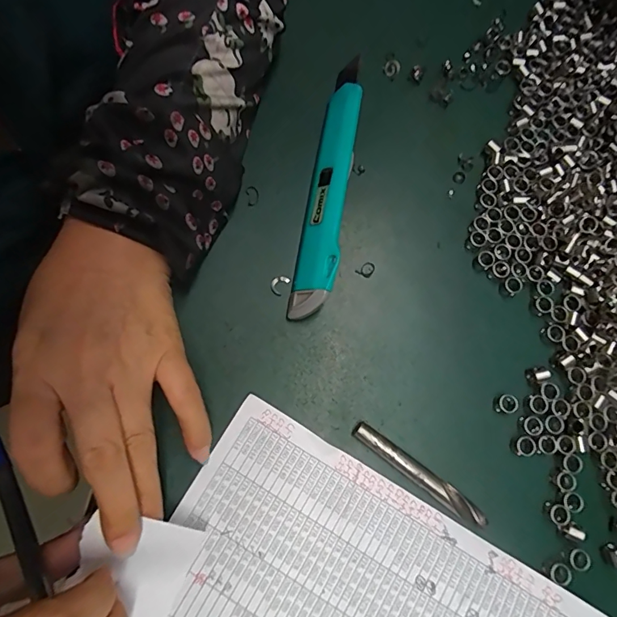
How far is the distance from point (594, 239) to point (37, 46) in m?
0.297

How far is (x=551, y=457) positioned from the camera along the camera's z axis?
24.0 cm

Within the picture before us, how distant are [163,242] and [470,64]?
24.2 cm

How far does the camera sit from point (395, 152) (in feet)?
0.951

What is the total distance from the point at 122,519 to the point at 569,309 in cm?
25.6

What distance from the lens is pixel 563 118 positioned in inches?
11.38

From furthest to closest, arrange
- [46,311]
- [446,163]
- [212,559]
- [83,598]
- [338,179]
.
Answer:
[446,163]
[338,179]
[212,559]
[46,311]
[83,598]

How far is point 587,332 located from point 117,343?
0.250 m

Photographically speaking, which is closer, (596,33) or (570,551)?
(570,551)

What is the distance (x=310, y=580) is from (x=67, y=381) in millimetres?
150

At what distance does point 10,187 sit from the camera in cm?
20.6

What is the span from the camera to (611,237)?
26.4 cm

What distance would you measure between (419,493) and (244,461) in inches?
3.68

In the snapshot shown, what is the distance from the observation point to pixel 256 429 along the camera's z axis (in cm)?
23.5

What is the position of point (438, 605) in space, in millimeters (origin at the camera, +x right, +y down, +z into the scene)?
(64, 147, 219)

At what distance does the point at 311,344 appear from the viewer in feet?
0.821

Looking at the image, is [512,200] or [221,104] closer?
[221,104]

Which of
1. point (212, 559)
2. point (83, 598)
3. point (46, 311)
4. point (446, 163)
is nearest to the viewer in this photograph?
point (83, 598)

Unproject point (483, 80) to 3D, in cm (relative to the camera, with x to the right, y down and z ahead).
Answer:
(11.9, -15.6, 30.2)

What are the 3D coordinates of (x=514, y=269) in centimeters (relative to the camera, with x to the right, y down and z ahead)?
(12.1, -2.3, 26.1)

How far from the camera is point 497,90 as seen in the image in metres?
0.301

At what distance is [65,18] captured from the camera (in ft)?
0.612

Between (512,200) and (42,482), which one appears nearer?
(42,482)
